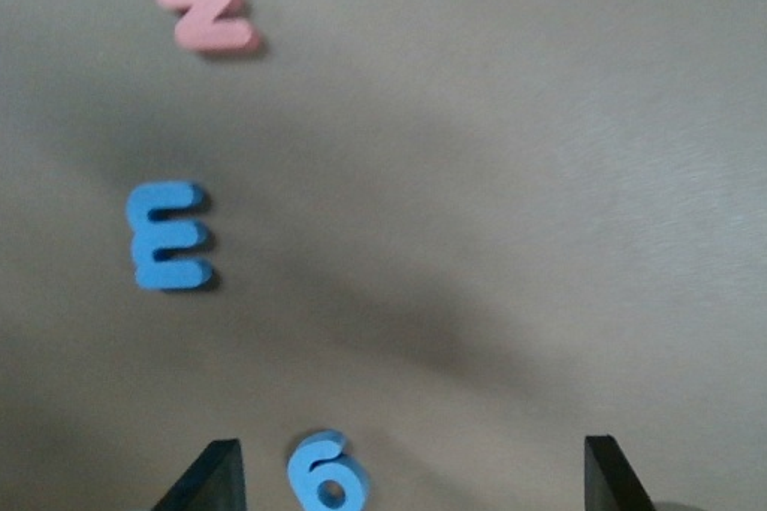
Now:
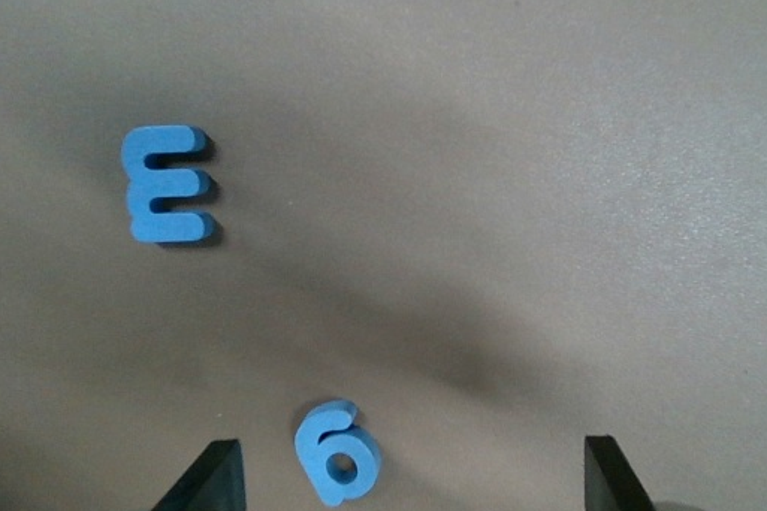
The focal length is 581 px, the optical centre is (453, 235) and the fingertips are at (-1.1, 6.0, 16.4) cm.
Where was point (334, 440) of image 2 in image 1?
[324, 468]
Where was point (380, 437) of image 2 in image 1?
[369, 461]
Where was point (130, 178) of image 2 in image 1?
[134, 231]
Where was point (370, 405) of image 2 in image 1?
[358, 434]
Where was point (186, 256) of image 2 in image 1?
[186, 300]
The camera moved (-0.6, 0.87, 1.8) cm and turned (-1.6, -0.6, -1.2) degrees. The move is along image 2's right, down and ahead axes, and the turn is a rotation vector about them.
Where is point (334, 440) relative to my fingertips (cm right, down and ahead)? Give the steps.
Match in image 1: (324, 468)
Lens distortion: small
Without the rotation = (324, 468) rotated by (1.6, 0.6, 1.2) degrees = (327, 446)
Disparity in x = 327 − 334 = -7 px, too small to triangulate
Estimated depth ≈ 19.2 cm
Right of the camera = (x − centre x) × depth / focal length = (334 − 453) × 19.2 / 581 = -3.9 cm
Down from the camera = (y − centre y) × depth / focal length = (440 − 235) × 19.2 / 581 = 6.8 cm
Offset = (right, down, depth) − fingertips = (-3.9, 6.8, 19.2) − (-1.1, 6.0, 16.4) = (-2.8, 0.8, 2.8) cm
Between the fingers? no
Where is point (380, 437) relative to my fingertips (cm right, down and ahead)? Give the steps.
Match in image 1: (369, 461)
Lens distortion: small
Without the rotation = (369, 461) rotated by (1.6, 0.6, 1.2) degrees = (372, 440)
Disparity in x = 372 − 380 = -8 px, too small to triangulate
Estimated depth ≈ 19.9 cm
Right of the camera = (x − centre x) × depth / focal length = (380 − 453) × 19.9 / 581 = -2.5 cm
Down from the camera = (y − centre y) × depth / focal length = (437 − 235) × 19.9 / 581 = 6.9 cm
Offset = (right, down, depth) − fingertips = (-2.5, 6.9, 19.9) − (-1.1, 6.0, 16.4) = (-1.4, 0.9, 3.5) cm
Between the fingers? no
